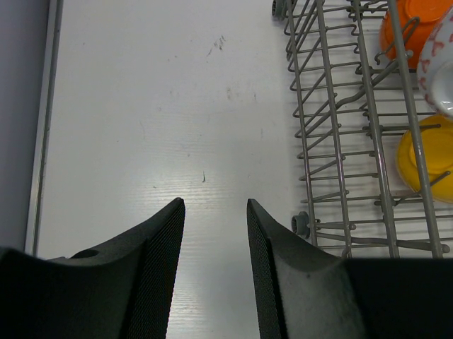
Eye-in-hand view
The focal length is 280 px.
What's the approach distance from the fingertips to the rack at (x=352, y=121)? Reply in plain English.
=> 244 millimeters or so.
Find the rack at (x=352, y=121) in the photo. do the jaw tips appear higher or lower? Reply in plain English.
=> In the photo, the jaw tips appear lower than the rack at (x=352, y=121).
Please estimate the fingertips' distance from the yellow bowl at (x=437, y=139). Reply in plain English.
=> I'd put it at 289 millimeters.
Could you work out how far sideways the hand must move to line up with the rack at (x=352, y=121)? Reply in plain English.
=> Should be 195 millimeters to the right.
